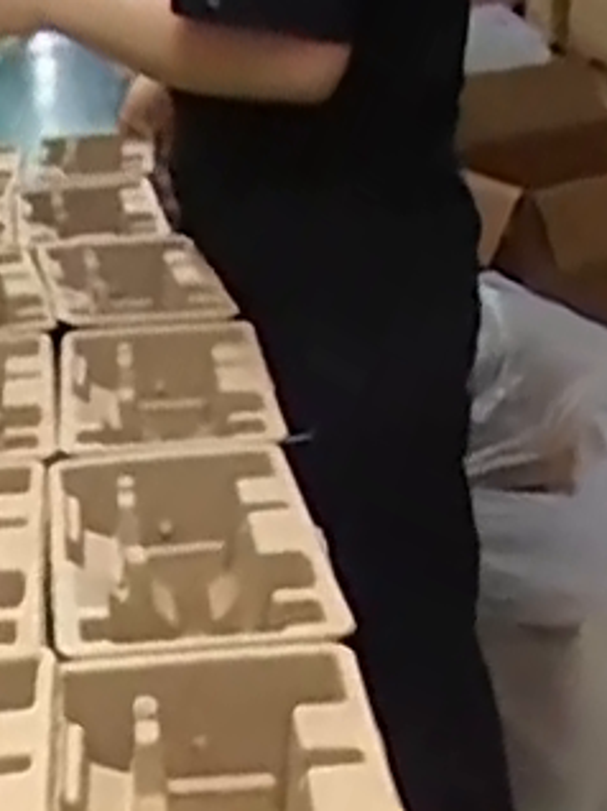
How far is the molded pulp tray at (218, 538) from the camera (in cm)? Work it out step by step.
Opposite edges: (49, 604), (347, 606)
Real size ≈ 16.8 cm
Size in pixels = √((347 - 49)² + (606 - 604)²) = 298 px
Focal length ≈ 1420 px
Depth = focal length · real size / size in pixels = 1420 · 16.8 / 298 = 80.1 cm
